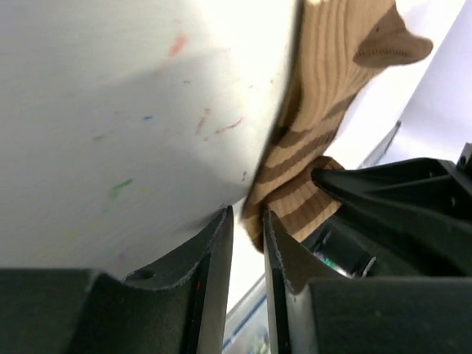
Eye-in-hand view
### tool tip to the brown sock, distance please
0.092 meters.

